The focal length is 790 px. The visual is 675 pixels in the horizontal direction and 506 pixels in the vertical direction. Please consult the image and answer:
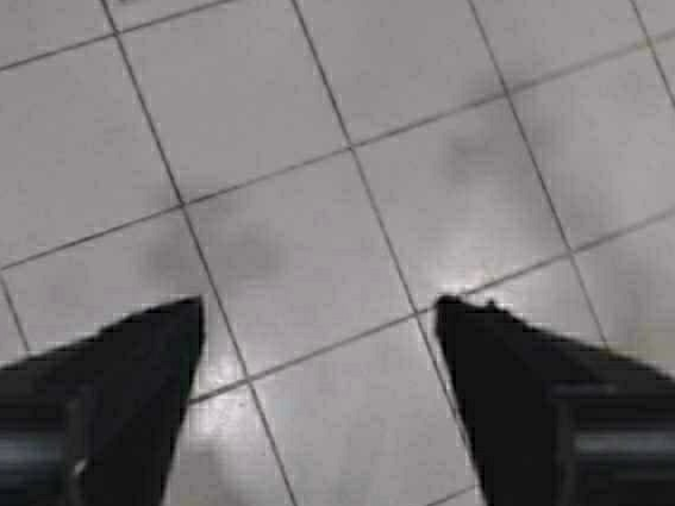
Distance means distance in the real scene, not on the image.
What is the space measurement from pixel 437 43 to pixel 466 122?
13.8 cm

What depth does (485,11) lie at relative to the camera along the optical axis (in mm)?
1333

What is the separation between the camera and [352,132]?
127.2 centimetres

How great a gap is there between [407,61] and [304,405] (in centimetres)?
57.9

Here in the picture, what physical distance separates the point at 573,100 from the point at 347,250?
463 mm

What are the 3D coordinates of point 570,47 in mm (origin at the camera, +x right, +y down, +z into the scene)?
(392, -346, 1347)

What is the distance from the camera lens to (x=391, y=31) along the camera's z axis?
130.5 cm

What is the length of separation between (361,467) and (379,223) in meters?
0.383

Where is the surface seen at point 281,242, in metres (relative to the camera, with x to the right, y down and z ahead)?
(-0.087, -0.017, 1.232)

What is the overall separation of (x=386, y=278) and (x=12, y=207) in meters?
0.575

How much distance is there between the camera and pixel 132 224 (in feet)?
3.936

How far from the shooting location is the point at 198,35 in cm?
125.8

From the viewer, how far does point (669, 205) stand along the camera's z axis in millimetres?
1337

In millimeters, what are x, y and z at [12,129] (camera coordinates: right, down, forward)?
(-486, -185, 1191)

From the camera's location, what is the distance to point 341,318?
1.231 metres

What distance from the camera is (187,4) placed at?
1262mm

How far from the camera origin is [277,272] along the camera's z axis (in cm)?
122.5

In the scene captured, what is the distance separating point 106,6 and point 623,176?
2.882 ft
